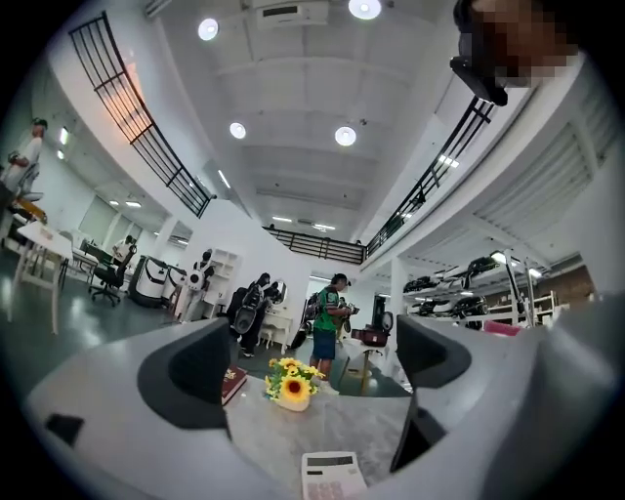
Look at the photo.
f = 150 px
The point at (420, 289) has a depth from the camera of 6.6 ft.
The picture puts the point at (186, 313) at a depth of 7.8 ft.
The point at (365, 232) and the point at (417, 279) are 13.7 ft apart.
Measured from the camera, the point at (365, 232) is 20.3 ft away.
